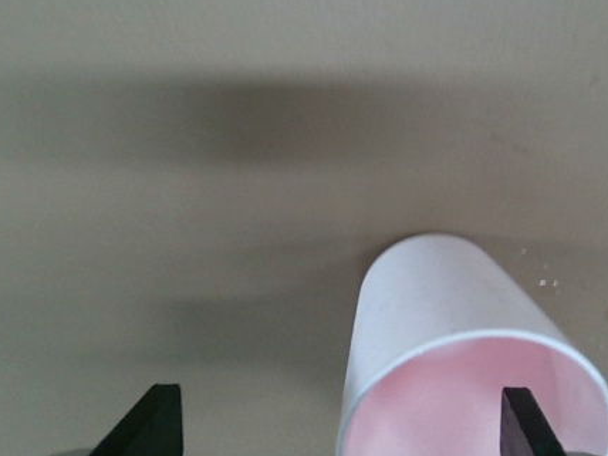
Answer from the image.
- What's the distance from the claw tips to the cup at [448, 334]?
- Close to 49 millimeters.
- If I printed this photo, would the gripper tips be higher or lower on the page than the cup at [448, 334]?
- The gripper tips are lower in the photo.
